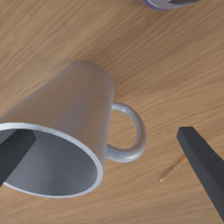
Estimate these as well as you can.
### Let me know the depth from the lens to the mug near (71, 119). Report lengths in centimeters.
6.9 centimeters

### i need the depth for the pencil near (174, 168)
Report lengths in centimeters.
24.6 centimeters

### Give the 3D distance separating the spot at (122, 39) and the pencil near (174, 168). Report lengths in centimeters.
24.3 centimeters

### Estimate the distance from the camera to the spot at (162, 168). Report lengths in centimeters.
25.8 centimeters

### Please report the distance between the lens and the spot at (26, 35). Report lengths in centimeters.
14.5 centimeters

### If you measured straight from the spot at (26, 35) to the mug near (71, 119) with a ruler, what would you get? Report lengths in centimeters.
13.2 centimeters

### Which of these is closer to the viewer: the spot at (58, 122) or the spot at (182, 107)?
the spot at (58, 122)

